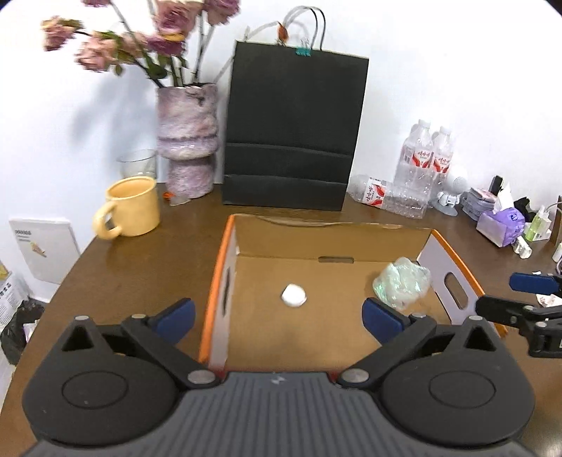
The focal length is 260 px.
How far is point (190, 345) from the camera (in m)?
0.264
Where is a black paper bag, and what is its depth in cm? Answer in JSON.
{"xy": [292, 141], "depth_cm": 48.0}
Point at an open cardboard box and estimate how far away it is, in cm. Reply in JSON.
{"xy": [225, 267], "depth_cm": 28.9}
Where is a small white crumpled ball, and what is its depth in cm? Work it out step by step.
Location: (293, 295)
Opposite edges: (284, 288), (303, 304)
Size in the image = sqrt((303 - 284)^2 + (304 - 288)^2) = 25 px
Real size: about 3.1 cm
Distance = focal length * real size / size in the image = 260 * 3.1 / 25 = 32.2 cm
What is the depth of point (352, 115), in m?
0.450
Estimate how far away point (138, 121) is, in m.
0.541
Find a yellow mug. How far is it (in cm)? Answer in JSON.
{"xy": [132, 207], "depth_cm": 38.8}
